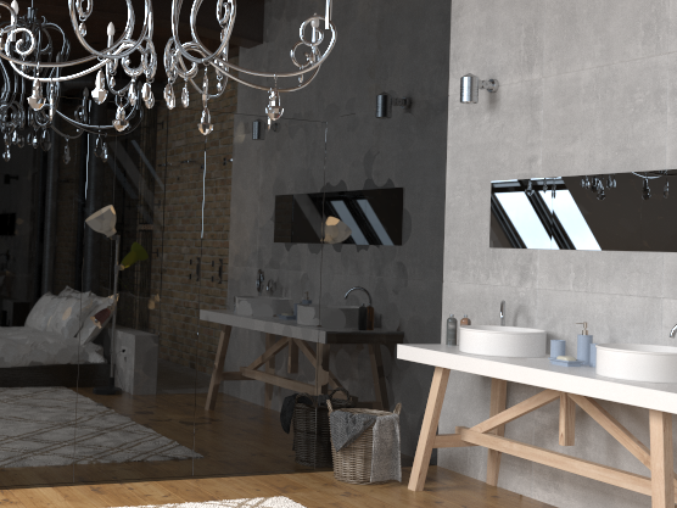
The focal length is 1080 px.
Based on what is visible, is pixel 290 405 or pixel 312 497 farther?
pixel 290 405

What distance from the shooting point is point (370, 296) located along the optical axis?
251 inches

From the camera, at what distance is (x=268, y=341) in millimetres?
6061

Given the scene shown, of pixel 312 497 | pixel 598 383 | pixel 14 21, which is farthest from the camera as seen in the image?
pixel 312 497

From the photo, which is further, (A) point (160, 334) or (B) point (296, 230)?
(B) point (296, 230)

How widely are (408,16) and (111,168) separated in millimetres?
2083

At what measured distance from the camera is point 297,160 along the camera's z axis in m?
6.13

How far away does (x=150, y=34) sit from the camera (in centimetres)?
456

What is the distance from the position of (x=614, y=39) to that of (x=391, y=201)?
1.64 metres

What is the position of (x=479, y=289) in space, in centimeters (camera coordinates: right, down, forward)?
(80, 20, 631)

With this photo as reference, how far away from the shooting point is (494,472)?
6103mm

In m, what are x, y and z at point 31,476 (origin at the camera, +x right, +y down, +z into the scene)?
(-1.56, 1.13, 5.41)

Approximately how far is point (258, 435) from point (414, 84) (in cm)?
226

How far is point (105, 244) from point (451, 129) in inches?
89.1

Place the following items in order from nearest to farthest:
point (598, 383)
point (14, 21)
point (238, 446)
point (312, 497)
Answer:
point (14, 21) → point (598, 383) → point (312, 497) → point (238, 446)

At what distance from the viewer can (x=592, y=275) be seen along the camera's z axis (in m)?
5.52

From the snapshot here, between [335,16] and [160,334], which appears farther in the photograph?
[335,16]

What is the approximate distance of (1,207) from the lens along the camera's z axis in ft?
17.4

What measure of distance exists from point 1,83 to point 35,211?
2.20 feet

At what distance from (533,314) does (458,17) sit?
190 centimetres

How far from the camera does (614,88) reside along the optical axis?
5413mm

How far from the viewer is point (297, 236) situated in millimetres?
6140

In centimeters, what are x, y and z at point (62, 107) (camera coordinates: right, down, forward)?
(-142, -75, 545)
